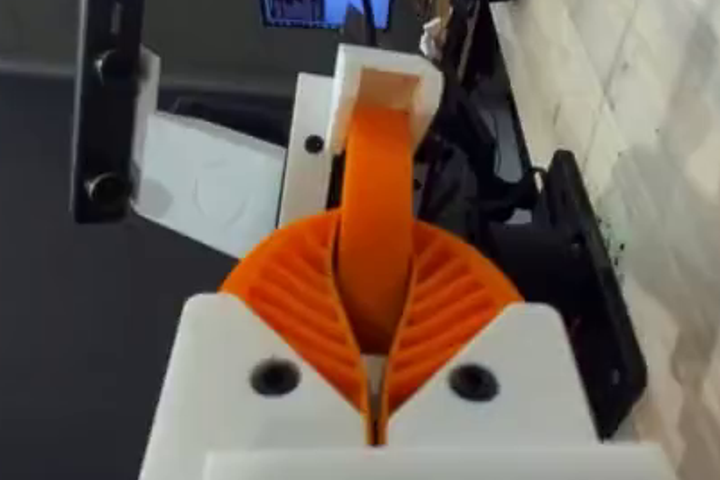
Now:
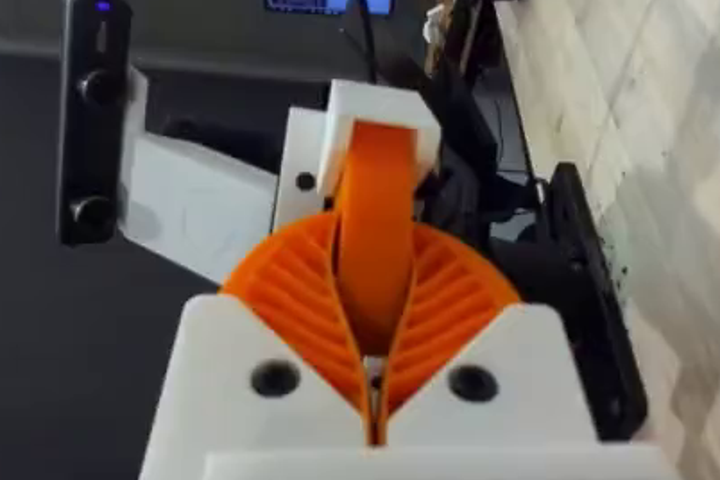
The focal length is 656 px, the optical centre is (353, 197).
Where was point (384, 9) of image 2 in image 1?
[381, 22]
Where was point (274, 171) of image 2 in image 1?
[284, 143]
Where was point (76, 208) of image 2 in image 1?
[90, 186]
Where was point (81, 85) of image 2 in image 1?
[96, 64]
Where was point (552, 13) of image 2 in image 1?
[547, 10]
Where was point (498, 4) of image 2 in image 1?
[494, 7]
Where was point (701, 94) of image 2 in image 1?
[691, 68]
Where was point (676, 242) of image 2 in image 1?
[670, 213]
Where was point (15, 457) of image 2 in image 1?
[15, 473]
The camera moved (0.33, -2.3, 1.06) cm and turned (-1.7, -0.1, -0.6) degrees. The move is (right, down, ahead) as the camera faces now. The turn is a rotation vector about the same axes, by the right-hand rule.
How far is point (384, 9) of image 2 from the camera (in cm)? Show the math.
Same point in image 1: (381, 22)
Lens distortion: small
With the camera's turn undone = (381, 22) rotated by (1.7, 0.1, 0.6) degrees = (384, 1)
Shift in y = 1 - 9 = -8 px, too small to triangulate
Depth by eye ≈ 177.4 cm
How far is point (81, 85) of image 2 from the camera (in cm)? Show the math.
Same point in image 1: (96, 64)
Lens distortion: small
With the camera's turn undone = (96, 64) rotated by (1.7, 0.1, 0.6) degrees = (97, 41)
Shift in y = 41 - 85 = -44 px
Pixels from centre = 41 - 197 = -156 px
Depth = (focal length · move down - pixels from centre · move ahead) / shift = (656 · (-2.3) - (-156) · 1.06) / (-44) = (-1508.8 - (-165.36)) / (-44) = -1343.44 / (-44) = 30.5 cm
